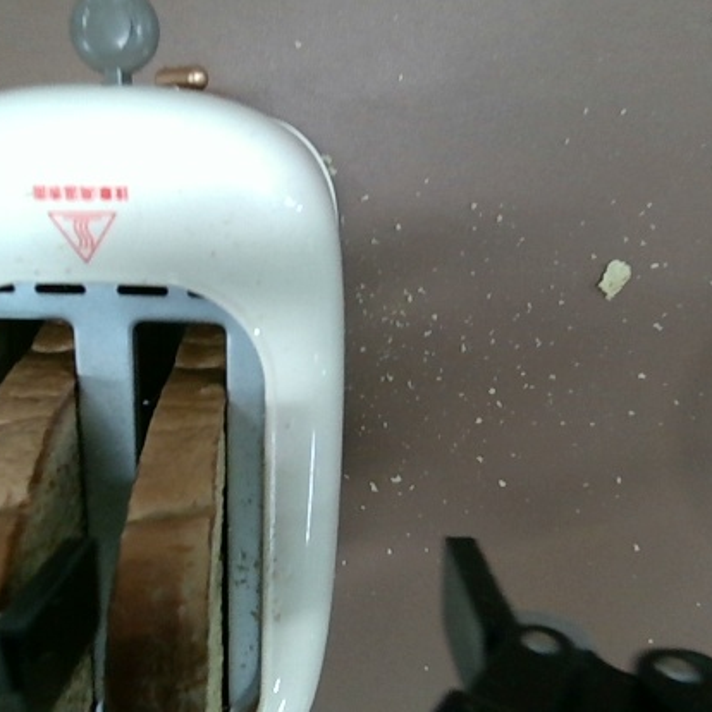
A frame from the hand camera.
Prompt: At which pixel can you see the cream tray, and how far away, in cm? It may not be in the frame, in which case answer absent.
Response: absent

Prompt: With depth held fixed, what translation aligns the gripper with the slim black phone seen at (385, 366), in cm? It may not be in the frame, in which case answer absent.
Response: absent

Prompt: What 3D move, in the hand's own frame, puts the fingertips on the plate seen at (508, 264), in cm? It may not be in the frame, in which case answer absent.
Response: absent

